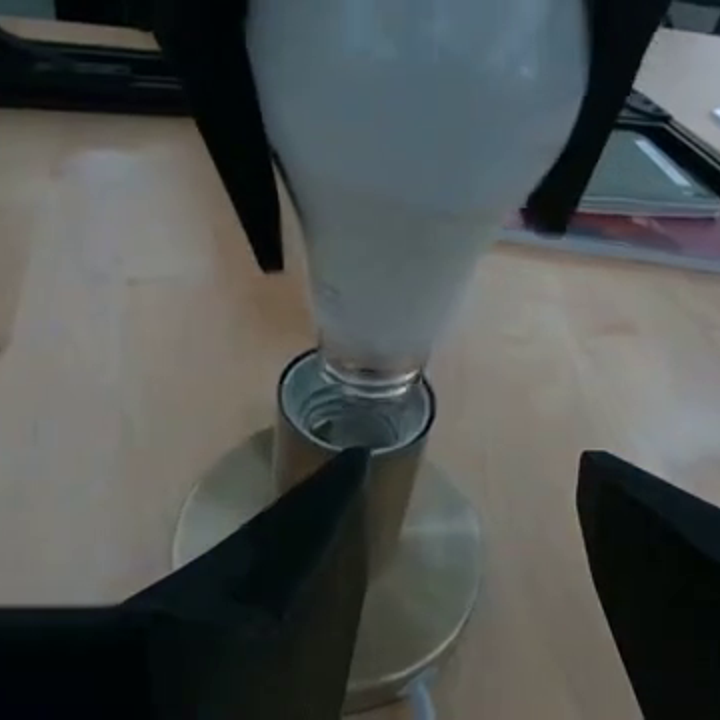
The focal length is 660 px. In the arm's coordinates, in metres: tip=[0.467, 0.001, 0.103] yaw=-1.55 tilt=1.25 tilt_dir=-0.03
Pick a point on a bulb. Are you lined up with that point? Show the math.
Bulb: at (421, 91)
Where the gripper would land if lowered straight down: below the picture
Offset right in the picture ≈ -0.018 m
Offset up in the picture ≈ 0.021 m
Picture right, in the arm's axes = (cos(yaw), sin(yaw)) = (cos(-1.55), sin(-1.55)) = (0.021, -1.000)
Picture up, in the arm's axes = (-sin(yaw), cos(yaw)) = (1.000, 0.021)
Move = offset right · picture right + offset up · picture up = -0.018 · (0.021, -1.000) + 0.021 · (1.000, 0.021) = (0.021, 0.018) m
Goal = tip + move = (0.467, 0.001) + (0.021, 0.018) = (0.488, 0.019) m
Distance to move = √(0.021² + 0.018²) = 0.028 m
Lined up (within 0.02 m)? 0.028 ≥ 0.02, so no
